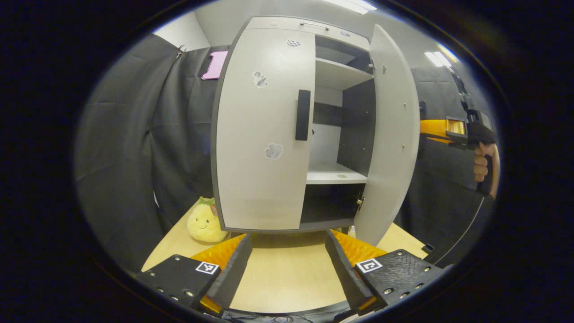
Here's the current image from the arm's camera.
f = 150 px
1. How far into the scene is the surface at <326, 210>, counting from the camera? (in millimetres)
Looks like 577 millimetres.
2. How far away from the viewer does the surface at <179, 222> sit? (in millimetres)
Estimated at 500 millimetres.
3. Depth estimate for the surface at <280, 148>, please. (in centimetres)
38 centimetres from the camera.
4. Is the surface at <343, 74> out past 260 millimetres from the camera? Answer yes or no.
yes
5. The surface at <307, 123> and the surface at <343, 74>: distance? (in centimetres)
I'd say 34 centimetres.
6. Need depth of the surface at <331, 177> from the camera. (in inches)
Around 18 inches.
